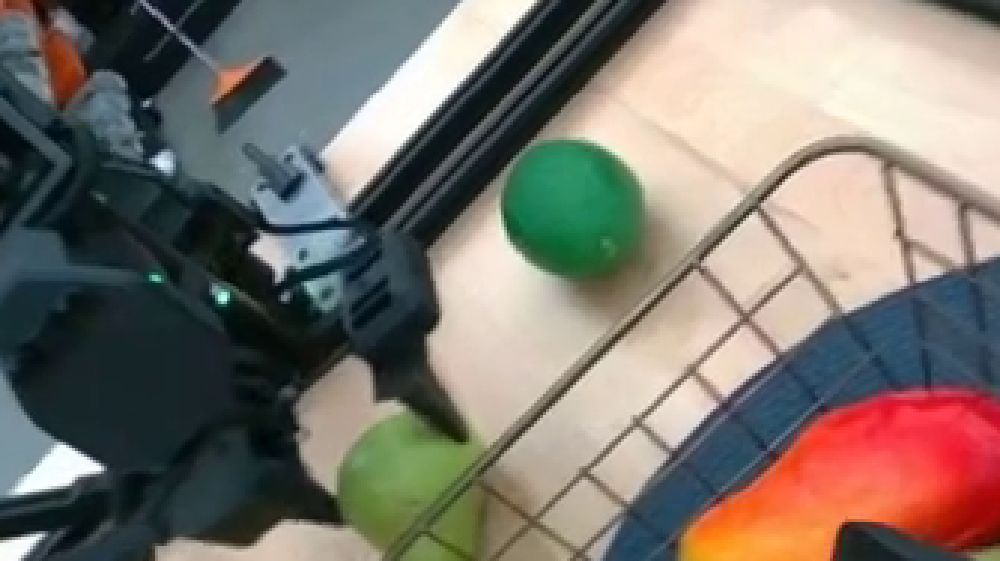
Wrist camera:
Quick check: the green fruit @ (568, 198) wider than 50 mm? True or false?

True

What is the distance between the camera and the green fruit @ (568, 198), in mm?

465 mm

